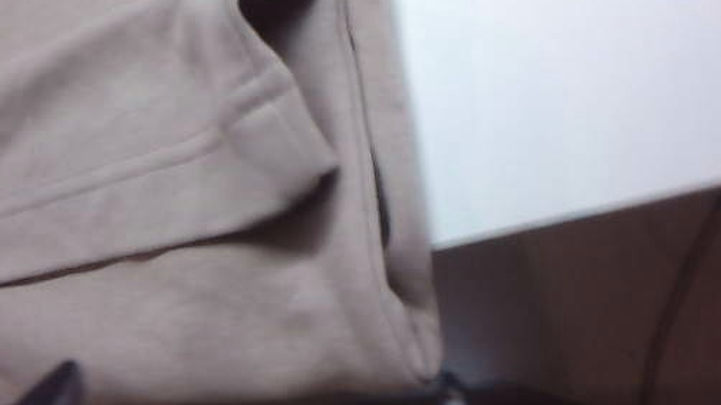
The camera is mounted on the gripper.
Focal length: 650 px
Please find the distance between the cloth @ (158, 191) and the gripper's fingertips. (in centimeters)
roughly 8.5 cm
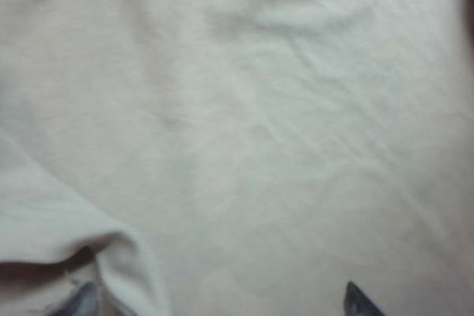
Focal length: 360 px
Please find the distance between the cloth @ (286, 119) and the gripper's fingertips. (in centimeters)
roughly 12.1 cm
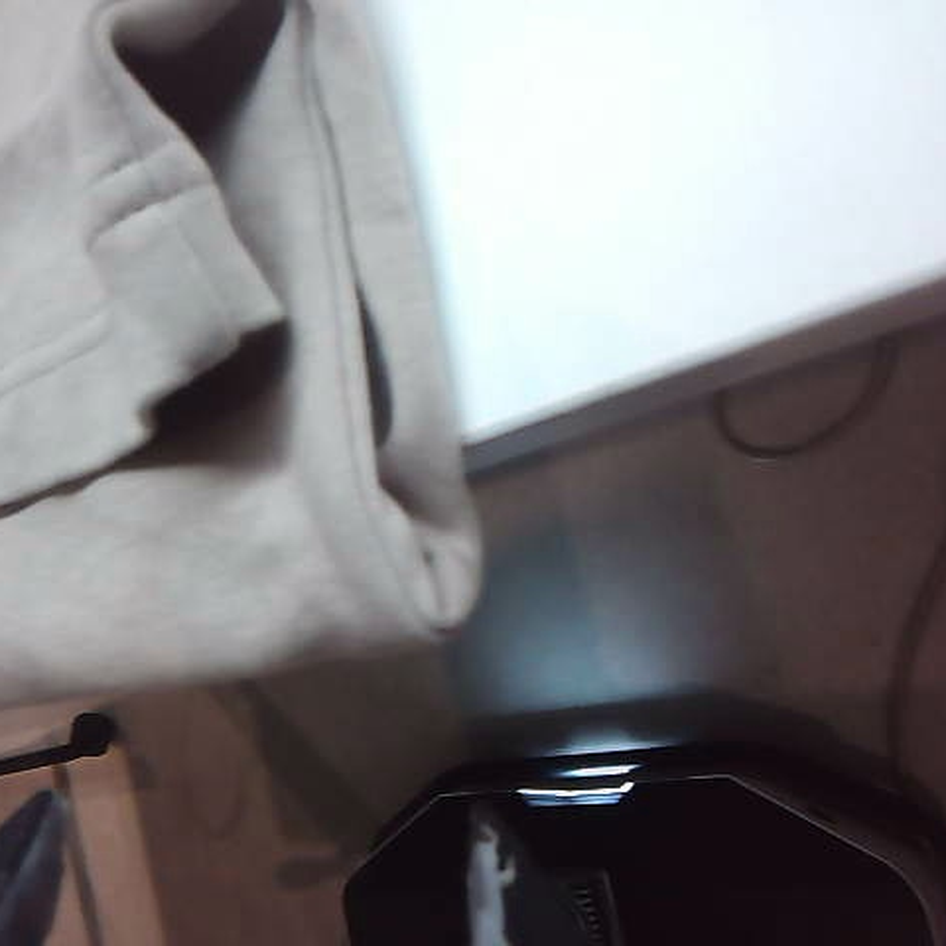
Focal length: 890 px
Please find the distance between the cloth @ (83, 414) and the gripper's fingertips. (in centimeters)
roughly 8.2 cm
